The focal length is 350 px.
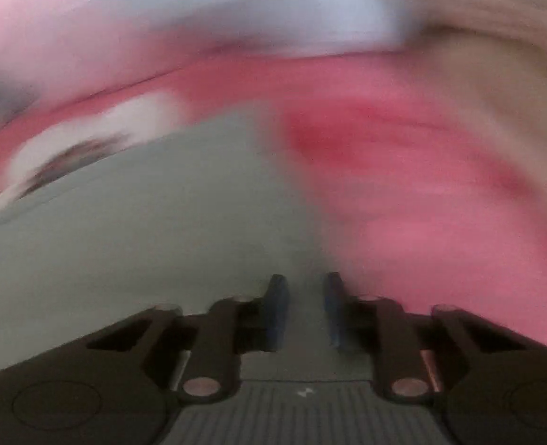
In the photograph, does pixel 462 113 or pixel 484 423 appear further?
pixel 462 113

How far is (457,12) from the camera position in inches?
8.01

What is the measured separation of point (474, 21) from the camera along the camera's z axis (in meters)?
0.19

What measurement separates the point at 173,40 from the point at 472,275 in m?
0.28

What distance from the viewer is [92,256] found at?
0.588 feet

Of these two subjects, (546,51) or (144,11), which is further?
(144,11)

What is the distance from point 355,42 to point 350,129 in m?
0.09

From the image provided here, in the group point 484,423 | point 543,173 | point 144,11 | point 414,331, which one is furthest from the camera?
point 144,11

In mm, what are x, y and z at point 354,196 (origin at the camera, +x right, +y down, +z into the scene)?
(49, -15, 207)

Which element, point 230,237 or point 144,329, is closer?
point 144,329

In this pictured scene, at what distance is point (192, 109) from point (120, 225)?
0.482 feet

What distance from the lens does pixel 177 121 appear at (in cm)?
28.7

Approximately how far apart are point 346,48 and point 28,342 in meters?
0.32

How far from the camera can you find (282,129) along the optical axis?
0.851 feet

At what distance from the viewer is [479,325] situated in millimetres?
74

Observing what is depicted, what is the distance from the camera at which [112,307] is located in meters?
0.16

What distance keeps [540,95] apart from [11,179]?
0.45 m

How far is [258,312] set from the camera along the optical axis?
0.315ft

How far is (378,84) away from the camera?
28.9 centimetres

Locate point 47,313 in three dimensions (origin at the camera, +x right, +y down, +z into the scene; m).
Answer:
(-0.127, 0.051, 0.163)

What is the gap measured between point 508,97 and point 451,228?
107mm

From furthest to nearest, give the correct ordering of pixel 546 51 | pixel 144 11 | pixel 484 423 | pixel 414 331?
pixel 144 11, pixel 546 51, pixel 414 331, pixel 484 423

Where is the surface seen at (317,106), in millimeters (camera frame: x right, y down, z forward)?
(35, -95, 277)
